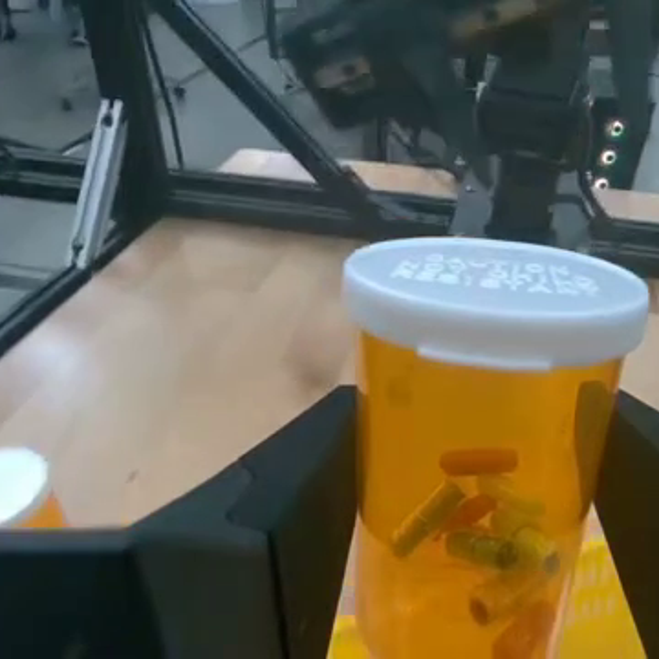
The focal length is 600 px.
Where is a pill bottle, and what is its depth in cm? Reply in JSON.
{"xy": [500, 323], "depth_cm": 8.0}
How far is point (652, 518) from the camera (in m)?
0.079
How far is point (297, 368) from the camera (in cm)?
41.6
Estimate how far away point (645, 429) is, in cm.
8.7
